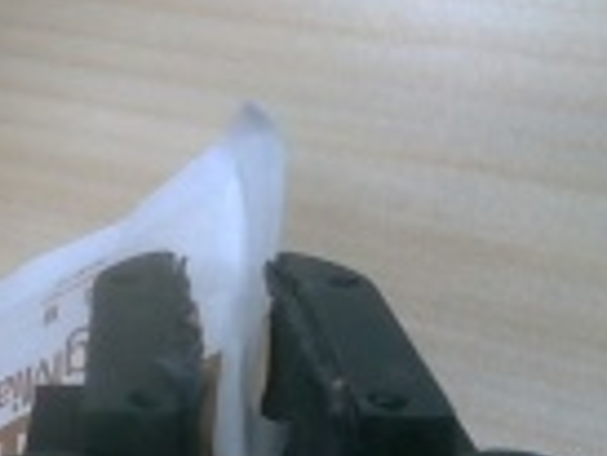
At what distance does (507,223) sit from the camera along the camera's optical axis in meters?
0.153

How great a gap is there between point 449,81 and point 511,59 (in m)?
0.011

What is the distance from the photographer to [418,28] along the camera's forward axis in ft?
0.581

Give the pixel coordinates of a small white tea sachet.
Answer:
(55, 343)

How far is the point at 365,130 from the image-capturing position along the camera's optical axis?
0.543ft

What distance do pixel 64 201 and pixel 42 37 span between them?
1.61 inches

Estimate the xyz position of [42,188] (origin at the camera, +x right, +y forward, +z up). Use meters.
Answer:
(-0.046, 0.164, 0.007)

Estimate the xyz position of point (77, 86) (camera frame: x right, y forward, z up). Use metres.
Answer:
(-0.042, 0.177, 0.027)

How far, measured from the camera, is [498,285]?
14.8cm

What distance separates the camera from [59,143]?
0.557 ft

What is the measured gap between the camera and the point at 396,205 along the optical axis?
0.157 meters

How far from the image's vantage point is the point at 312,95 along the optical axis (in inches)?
6.72

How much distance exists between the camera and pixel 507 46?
173mm
